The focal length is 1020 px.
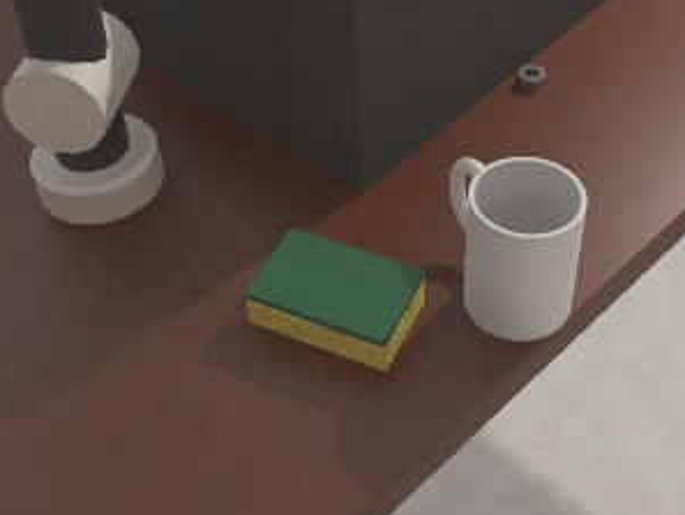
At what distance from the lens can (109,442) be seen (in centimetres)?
57.9

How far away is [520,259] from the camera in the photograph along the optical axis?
56.2 centimetres

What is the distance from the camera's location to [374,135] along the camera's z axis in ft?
2.228

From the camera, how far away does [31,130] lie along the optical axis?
644 millimetres

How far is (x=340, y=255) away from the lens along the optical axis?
62.7 centimetres

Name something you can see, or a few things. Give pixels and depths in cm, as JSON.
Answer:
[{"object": "sponge", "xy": [337, 296], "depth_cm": 60.5}, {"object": "mug", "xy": [520, 266], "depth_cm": 56.6}]

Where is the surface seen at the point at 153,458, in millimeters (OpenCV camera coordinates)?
(-103, 109, 570)

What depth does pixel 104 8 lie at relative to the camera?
81.6 cm

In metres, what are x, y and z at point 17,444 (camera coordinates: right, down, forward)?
(-0.181, 0.103, 0.581)

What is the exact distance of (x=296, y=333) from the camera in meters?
0.615

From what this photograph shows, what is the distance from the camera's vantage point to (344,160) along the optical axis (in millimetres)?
697
